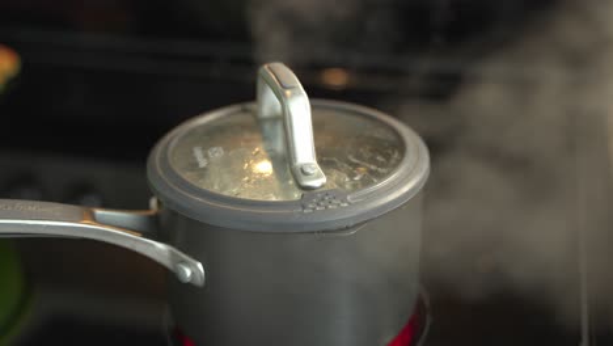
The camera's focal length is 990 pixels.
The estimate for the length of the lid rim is 165 mm.
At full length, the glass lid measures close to 161 mm.
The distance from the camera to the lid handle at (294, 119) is 624 mm.
